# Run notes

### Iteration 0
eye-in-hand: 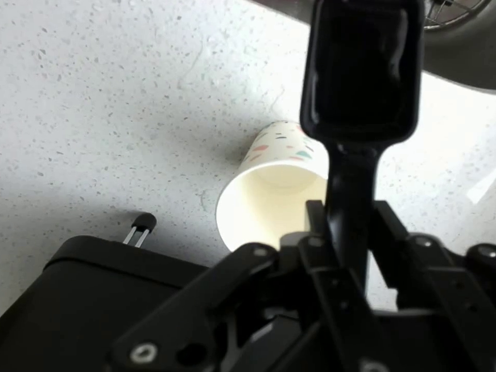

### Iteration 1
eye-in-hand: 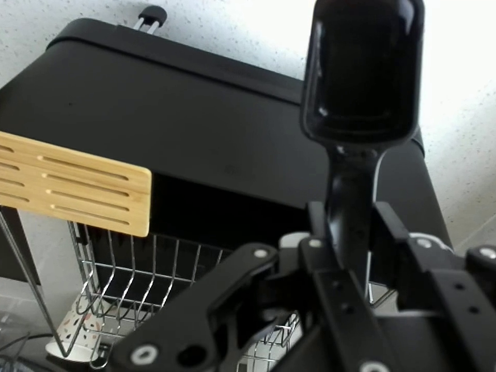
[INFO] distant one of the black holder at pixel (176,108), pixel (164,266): pixel (164,266)
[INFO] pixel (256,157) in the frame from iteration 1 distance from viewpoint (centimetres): 23.2
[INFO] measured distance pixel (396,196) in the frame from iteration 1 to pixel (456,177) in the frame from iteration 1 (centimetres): 24.7
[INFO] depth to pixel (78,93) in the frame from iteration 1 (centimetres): 23.6
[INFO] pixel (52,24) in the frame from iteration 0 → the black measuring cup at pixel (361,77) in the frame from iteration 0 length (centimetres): 27.5
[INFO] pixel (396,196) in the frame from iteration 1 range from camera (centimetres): 24.4
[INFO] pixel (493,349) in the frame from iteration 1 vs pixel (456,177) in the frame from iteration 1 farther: pixel (456,177) in the frame from iteration 1
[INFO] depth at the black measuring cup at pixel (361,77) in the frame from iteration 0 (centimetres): 13.5
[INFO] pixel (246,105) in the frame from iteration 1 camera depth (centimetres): 26.7
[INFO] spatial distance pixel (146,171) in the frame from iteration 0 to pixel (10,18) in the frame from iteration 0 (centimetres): 15.7
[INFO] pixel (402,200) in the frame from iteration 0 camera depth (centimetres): 36.1
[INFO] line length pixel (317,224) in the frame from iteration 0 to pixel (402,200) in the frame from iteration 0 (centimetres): 25.3
